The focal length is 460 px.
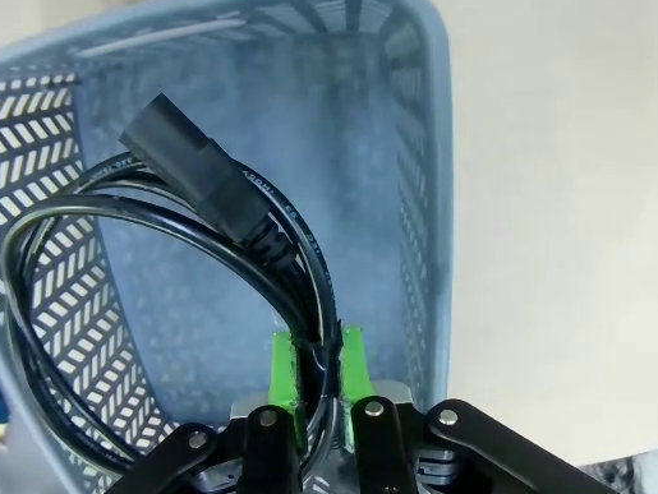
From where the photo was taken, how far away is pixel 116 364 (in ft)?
1.009

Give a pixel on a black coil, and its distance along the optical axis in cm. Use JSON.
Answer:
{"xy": [198, 171], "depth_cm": 10.8}

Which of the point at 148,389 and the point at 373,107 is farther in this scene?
the point at 148,389

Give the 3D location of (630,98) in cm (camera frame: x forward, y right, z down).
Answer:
(23.4, 18.6, -9.2)

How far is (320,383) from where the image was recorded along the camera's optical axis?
5.67 inches

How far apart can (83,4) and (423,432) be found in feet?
0.983

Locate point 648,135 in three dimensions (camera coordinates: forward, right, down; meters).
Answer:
(0.241, 0.204, -0.071)

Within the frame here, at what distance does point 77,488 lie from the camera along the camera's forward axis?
0.771 ft

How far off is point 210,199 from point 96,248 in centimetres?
21.9

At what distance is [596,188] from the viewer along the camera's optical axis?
0.259 m

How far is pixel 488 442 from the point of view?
0.301ft

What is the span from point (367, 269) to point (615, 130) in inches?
7.19

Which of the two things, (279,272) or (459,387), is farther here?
(459,387)

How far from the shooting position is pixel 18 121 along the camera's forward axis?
209mm

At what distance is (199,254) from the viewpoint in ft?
0.977

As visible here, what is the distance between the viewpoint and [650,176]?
25.1 centimetres

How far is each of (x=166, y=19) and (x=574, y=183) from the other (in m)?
0.244

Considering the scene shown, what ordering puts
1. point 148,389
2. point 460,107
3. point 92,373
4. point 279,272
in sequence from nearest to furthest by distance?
point 279,272 → point 460,107 → point 92,373 → point 148,389
